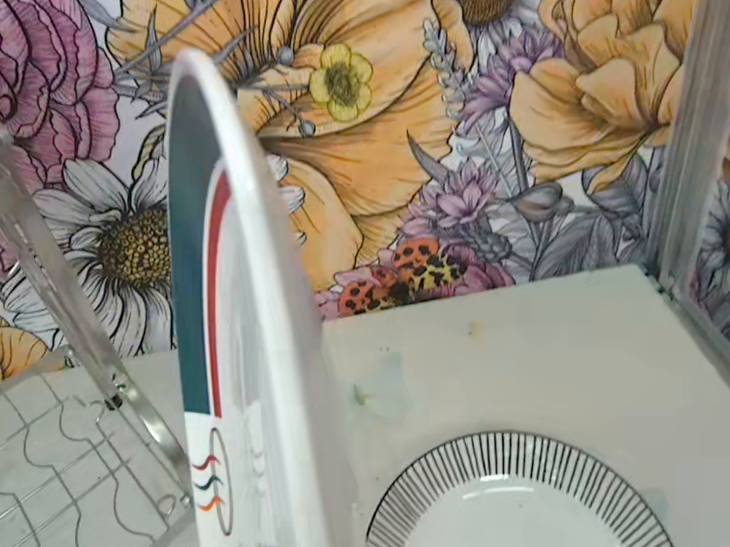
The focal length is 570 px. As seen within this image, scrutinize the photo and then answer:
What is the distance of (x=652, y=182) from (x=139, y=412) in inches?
22.12

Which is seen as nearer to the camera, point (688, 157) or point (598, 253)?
point (688, 157)

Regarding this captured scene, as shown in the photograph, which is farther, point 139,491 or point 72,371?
point 72,371

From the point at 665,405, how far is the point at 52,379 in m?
0.644

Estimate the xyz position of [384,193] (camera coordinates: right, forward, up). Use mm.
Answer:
(19, 601, 75)

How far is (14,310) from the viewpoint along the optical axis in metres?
0.618

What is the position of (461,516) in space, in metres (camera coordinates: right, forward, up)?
(0.072, 0.428, -0.173)

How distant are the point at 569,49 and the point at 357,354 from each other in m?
0.348

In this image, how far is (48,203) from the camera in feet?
1.825

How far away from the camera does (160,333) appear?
65.9 centimetres

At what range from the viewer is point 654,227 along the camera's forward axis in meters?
0.663

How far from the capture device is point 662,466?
1.532ft

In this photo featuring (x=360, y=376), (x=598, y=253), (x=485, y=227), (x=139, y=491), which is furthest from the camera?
(x=598, y=253)

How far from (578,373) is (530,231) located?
0.167 meters

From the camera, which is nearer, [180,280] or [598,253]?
[180,280]

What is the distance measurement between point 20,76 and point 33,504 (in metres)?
0.361

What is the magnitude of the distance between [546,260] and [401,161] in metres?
0.221

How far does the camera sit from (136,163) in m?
0.547

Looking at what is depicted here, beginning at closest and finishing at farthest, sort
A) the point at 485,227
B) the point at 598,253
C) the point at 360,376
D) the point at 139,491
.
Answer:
the point at 139,491 < the point at 360,376 < the point at 485,227 < the point at 598,253

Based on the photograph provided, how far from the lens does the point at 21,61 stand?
488 mm

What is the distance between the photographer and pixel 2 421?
0.613m

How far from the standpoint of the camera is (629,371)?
21.49 inches

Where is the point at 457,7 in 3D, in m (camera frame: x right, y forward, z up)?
(0.080, 0.510, 0.216)
